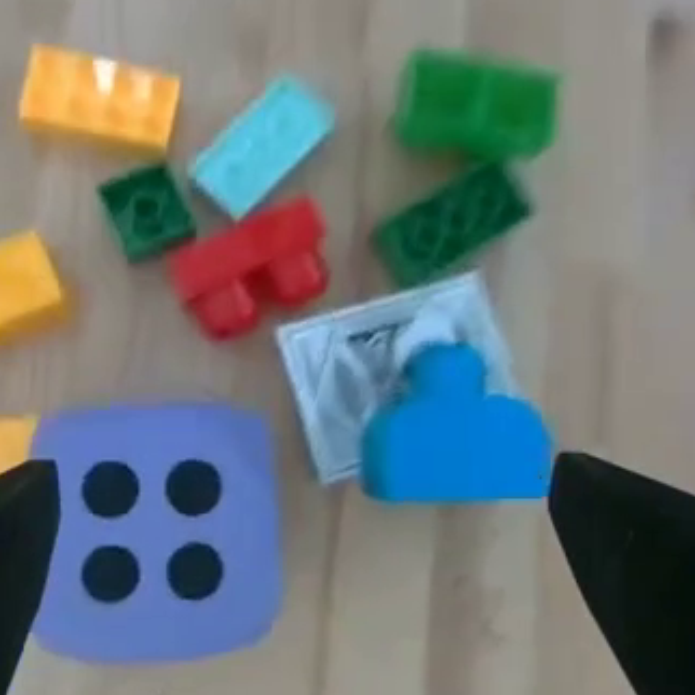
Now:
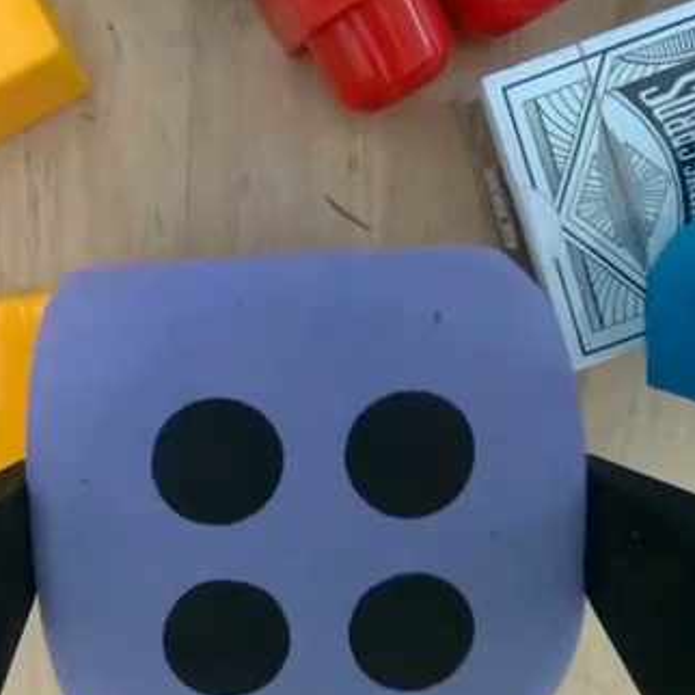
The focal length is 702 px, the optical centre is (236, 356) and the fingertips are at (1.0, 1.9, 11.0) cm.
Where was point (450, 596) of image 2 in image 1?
[211, 553]
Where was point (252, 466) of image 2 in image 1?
[125, 492]
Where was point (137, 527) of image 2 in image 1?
[71, 519]
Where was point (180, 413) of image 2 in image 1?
[95, 466]
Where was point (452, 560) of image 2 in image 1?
[213, 536]
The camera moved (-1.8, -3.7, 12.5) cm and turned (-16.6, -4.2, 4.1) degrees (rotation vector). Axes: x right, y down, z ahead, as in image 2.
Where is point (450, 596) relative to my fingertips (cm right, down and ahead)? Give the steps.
Match in image 1: (211, 553)
Lens distortion: small
Without the rotation = (211, 553) rotated by (16.6, 4.2, -4.1) degrees = (269, 344)
Shift in y = 344 − 596 = -252 px
Pixels from centre = 344 − 356 = -12 px
Depth = (focal length × move down − pixels from centre × move ahead) / shift = (702 × (-3.7) − (-12) × 12.5) / (-252) = (-2597.4 − (-150)) / (-252) = -2447.4 / (-252) = 9.7 cm
Right of the camera = (x − centre x) × depth / focal length = (450 − 236) × 9.7 / 702 = 3.0 cm
Down from the camera = (y − centre y) × depth / focal length = (596 − 356) × 9.7 / 702 = 3.3 cm
Offset = (right, down, depth) − fingertips = (3.0, 3.3, 9.7) − (1.0, 1.9, 11.0) = (2.0, 1.4, -1.3) cm
Between the fingers? yes
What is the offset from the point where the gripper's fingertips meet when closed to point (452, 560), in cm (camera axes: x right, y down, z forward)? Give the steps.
Match in image 1: (213, 536)
Lens distortion: small
Without the rotation = (213, 536) rotated by (16.6, 4.2, -4.1) degrees = (270, 328)
Shift in y = 328 − 560 = -232 px
Pixels from centre = 328 − 356 = -28 px
Depth = (focal length × move down − pixels from centre × move ahead) / shift = (702 × (-3.7) − (-28) × 12.5) / (-232) = (-2597.4 − (-350)) / (-232) = -2247.4 / (-232) = 9.7 cm
Right of the camera = (x − centre x) × depth / focal length = (452 − 236) × 9.7 / 702 = 3.0 cm
Down from the camera = (y − centre y) × depth / focal length = (560 − 356) × 9.7 / 702 = 2.8 cm
Offset = (right, down, depth) − fingertips = (3.0, 2.8, 9.7) − (1.0, 1.9, 11.0) = (2.0, 0.9, -1.3) cm
Between the fingers? yes
